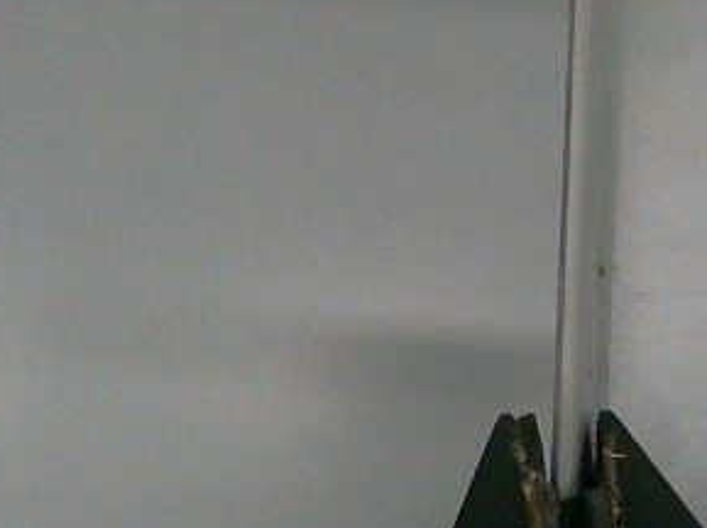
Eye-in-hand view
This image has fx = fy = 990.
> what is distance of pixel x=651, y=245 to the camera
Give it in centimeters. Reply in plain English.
The distance between the lens and pixel x=651, y=245 is 11.4 cm.
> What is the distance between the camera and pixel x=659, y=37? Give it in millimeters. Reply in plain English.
Pixel x=659, y=37 appears at a camera distance of 118 mm.
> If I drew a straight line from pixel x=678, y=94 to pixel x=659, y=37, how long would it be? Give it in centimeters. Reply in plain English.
The direct distance between pixel x=678, y=94 and pixel x=659, y=37 works out to 0.8 cm.
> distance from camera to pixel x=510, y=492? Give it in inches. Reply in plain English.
The z-distance from the camera to pixel x=510, y=492 is 3.3 in.
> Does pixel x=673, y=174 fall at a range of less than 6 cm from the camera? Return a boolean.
False
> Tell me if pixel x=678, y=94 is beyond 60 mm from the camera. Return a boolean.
True
